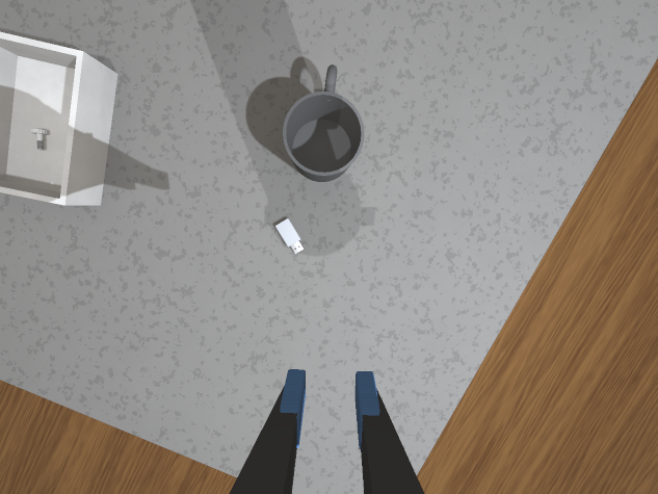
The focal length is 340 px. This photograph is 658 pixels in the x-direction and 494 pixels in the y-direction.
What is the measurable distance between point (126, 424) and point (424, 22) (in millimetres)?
613

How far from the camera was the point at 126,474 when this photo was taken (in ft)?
3.59

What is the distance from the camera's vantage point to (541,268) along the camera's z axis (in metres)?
1.06

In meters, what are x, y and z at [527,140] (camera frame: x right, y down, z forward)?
(0.241, -0.128, 0.410)

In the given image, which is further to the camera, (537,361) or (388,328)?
(537,361)

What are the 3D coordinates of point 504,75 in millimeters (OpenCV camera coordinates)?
(207, -202, 399)

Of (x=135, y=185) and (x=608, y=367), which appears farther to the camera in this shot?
(x=608, y=367)

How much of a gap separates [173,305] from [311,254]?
7.16 inches

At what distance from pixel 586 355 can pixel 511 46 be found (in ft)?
3.67

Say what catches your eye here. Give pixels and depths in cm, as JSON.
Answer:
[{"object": "mug", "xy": [323, 132], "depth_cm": 39.5}, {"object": "bolt", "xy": [40, 137], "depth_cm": 37.6}, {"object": "bin", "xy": [46, 107], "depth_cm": 38.1}, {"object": "plug", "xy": [290, 235], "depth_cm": 40.4}]

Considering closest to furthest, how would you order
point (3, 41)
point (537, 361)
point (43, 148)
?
point (3, 41)
point (43, 148)
point (537, 361)

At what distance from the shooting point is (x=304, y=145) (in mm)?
396

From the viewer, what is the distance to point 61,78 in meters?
0.38

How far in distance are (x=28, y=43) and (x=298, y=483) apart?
58.2cm

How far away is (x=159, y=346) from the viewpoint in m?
0.42

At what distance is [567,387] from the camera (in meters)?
1.12

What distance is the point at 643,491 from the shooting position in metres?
1.18

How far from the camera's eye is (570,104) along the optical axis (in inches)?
16.00
